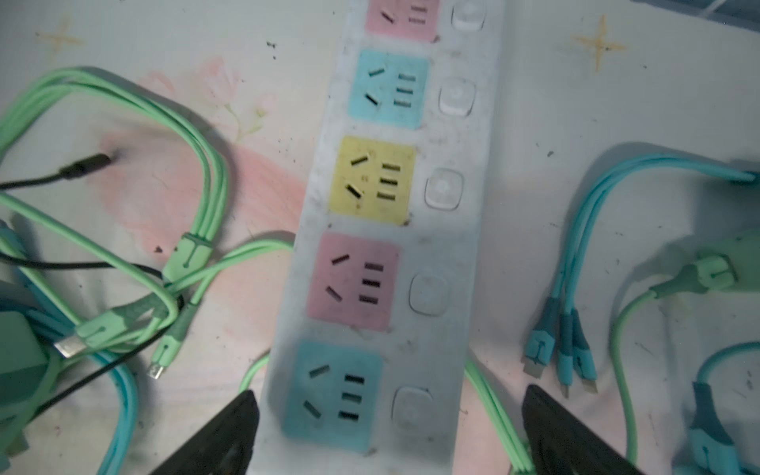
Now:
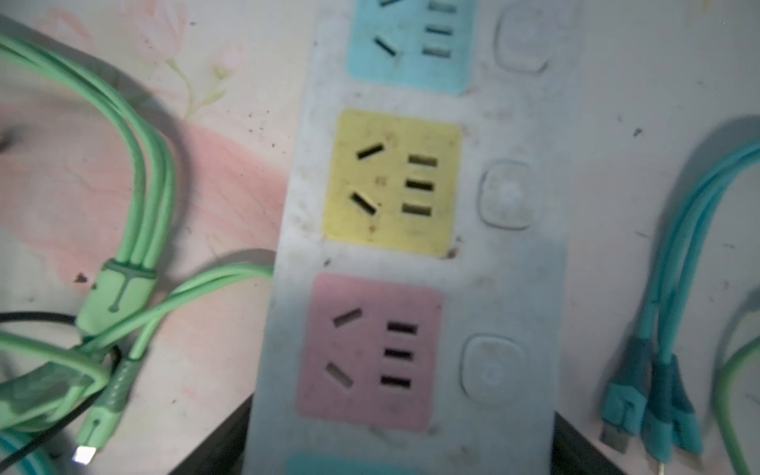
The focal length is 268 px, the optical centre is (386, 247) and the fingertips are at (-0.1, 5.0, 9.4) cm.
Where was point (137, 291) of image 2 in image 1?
[201, 254]
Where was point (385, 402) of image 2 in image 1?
[361, 311]
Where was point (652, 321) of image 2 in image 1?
[561, 285]
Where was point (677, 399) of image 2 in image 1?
[577, 340]
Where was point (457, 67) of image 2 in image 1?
[414, 112]
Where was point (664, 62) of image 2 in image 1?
[568, 106]
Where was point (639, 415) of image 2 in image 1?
[549, 351]
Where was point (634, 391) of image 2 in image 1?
[546, 334]
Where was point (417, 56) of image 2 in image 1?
[390, 105]
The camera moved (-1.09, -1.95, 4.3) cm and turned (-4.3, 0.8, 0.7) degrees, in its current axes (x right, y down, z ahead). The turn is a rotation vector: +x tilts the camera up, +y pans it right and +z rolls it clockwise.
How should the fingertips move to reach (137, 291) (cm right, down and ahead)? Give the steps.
Match in image 1: (201, 254)
Lens distortion: small
Corrected for the turn = (201, 254) rotated by (4.3, -0.8, -0.7) degrees = (195, 236)
Parallax in x = 195 − 137 = 58 px
Pixels from centre = 195 − 386 = -191 px
Depth = (focal length × move right − pixels from centre × move ahead) ÷ parallax = (268 × (-1.09) − (-191) × 4.3) ÷ 58 = (-292.12 − (-821.3)) ÷ 58 = 529.18 ÷ 58 = 9.1 cm
Right of the camera = (x − centre x) × depth ÷ focal length = (137 − 386) × 9.1 ÷ 268 = -8.5 cm
Down from the camera = (y − centre y) × depth ÷ focal length = (291 − 247) × 9.1 ÷ 268 = 1.5 cm
Offset = (right, down, depth) − fingertips = (-8.5, 1.5, 9.1) − (-0.1, 5.0, 9.4) = (-8.4, -3.5, -0.3) cm
Between the fingers? no
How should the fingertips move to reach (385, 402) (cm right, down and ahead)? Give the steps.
Match in image 1: (361, 311)
Lens distortion: small
Corrected for the turn = (361, 311) rotated by (4.3, -0.8, -0.7) degrees = (358, 290)
Parallax in y = 290 − 402 = -112 px
Pixels from centre = 290 − 247 = 43 px
Depth = (focal length × move down − pixels from centre × move ahead) ÷ parallax = (268 × (-1.95) − 43 × 4.3) ÷ (-112) = (-522.6 − 184.9) ÷ (-112) = -707.5 ÷ (-112) = 6.3 cm
Right of the camera ≈ 0.0 cm
Down from the camera ≈ 3.4 cm
Offset = (right, down, depth) − fingertips = (0.0, 3.4, 6.3) − (-0.1, 5.0, 9.4) = (0.1, -1.6, -3.1) cm
Between the fingers? no
